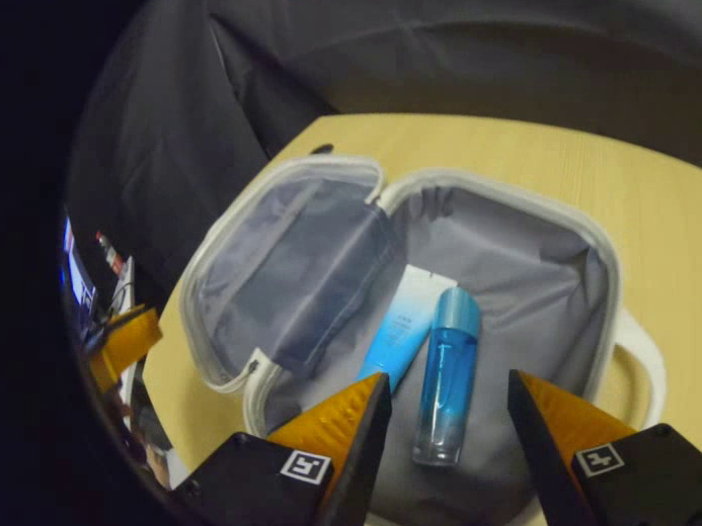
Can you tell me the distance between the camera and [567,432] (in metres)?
0.076

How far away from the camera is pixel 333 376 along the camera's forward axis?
0.275m

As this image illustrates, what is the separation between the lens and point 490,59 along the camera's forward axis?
0.420 m

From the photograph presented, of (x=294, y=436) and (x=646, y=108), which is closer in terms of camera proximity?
(x=294, y=436)

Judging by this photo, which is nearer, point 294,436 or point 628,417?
point 294,436

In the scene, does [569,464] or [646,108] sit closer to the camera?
[569,464]

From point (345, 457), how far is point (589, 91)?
2.004 ft

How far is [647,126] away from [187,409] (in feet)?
2.783

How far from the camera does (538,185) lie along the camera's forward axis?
0.371m

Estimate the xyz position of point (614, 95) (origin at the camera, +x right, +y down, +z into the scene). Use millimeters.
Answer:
(396, -323, 345)

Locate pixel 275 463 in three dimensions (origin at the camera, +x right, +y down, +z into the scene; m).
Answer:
(-0.025, 0.061, 0.074)

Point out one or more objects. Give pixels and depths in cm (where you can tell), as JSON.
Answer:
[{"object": "small suitcase", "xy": [505, 249]}, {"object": "pale blue tube", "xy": [401, 326]}, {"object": "wooden table", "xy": [688, 209], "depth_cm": 24.7}, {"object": "clear blue bottle", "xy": [445, 376]}]

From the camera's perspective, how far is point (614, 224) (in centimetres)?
29.0

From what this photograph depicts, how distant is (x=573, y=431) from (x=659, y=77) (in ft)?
1.890

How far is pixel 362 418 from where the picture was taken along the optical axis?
110mm

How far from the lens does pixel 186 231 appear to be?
0.817 metres

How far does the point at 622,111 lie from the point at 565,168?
7.94 inches

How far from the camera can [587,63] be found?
328 mm
